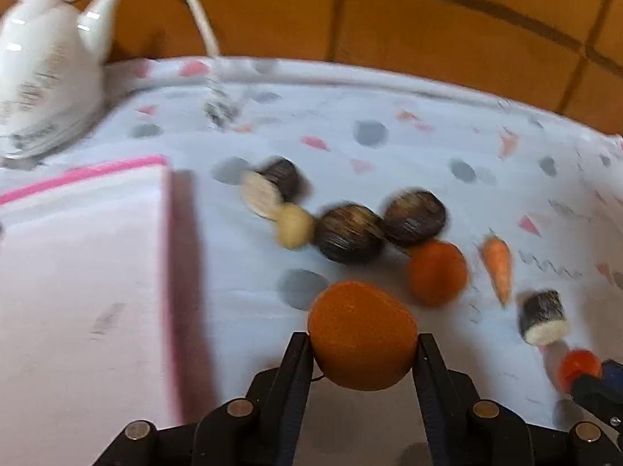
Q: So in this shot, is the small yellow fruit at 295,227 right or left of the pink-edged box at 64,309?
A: right
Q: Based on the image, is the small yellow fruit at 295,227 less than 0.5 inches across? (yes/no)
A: No.
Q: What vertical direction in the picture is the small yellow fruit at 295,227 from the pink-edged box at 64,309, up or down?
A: up
